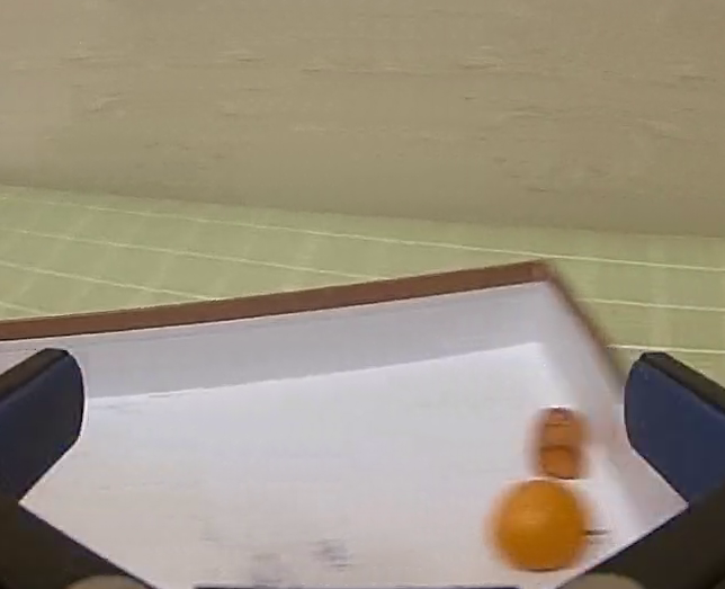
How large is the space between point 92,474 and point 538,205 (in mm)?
303

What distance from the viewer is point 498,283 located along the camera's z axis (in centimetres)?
36.7

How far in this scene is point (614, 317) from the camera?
40.1 centimetres

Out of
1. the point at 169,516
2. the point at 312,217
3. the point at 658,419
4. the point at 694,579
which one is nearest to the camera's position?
the point at 694,579

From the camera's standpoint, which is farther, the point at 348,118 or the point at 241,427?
the point at 348,118

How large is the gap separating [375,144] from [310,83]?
0.177 feet

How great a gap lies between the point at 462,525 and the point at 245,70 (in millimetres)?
316

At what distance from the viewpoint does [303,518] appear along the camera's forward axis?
306mm

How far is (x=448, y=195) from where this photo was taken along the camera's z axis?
509mm

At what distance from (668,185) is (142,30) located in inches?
13.31

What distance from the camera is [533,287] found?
36.8 centimetres

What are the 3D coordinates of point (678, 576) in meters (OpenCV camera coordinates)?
(0.027, 0.026, 0.067)

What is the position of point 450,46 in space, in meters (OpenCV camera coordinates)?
(0.050, -0.139, 0.459)

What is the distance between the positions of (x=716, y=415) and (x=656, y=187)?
0.392m

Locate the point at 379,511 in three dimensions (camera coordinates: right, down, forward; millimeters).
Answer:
(6, 81, 307)

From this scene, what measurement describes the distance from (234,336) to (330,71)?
0.198 meters

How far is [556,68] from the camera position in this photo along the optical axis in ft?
1.479

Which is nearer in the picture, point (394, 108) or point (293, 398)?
point (293, 398)

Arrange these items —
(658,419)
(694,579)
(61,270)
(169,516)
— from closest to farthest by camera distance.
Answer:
1. (694,579)
2. (658,419)
3. (169,516)
4. (61,270)

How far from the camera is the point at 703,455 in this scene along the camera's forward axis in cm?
11.2

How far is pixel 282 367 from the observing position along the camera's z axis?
372 millimetres

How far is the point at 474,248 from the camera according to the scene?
451 mm

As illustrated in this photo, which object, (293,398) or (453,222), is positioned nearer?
(293,398)
